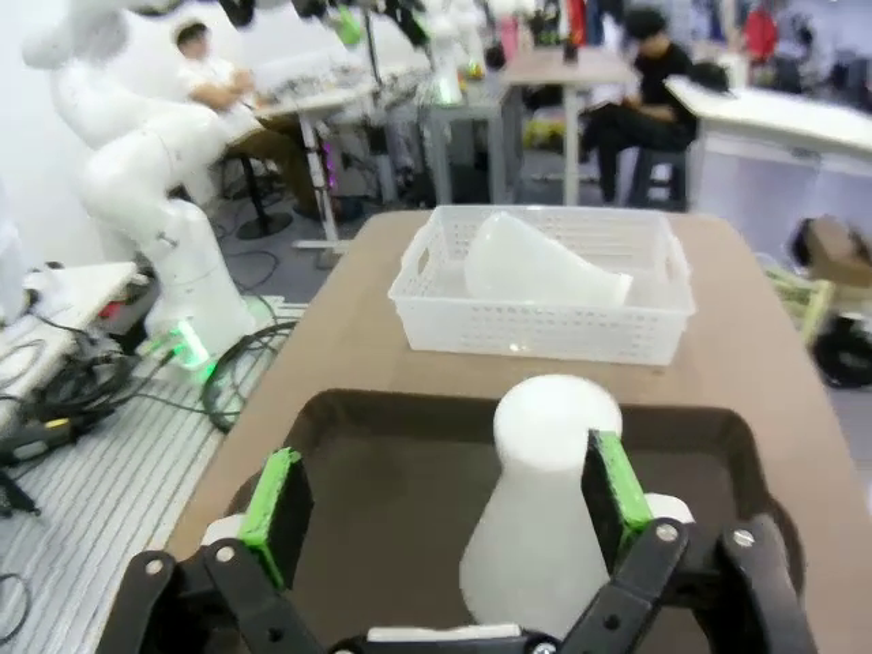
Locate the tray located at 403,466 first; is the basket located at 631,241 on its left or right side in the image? Right
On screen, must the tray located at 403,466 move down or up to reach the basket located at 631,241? Up
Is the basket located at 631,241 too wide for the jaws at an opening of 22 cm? Yes
